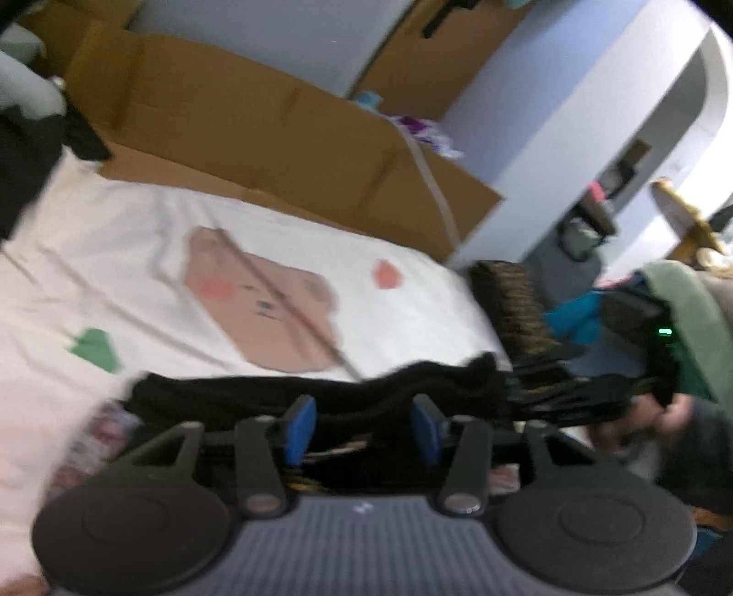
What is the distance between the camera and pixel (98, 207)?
12.6 inches
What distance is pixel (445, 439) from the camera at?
3.7 inches
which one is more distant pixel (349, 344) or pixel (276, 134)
pixel (276, 134)
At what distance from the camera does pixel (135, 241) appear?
13.0 inches
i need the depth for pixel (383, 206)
25.3 inches
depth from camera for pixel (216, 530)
1.7 inches
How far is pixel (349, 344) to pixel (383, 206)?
13.1 inches
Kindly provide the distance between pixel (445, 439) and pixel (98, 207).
18.5 inches
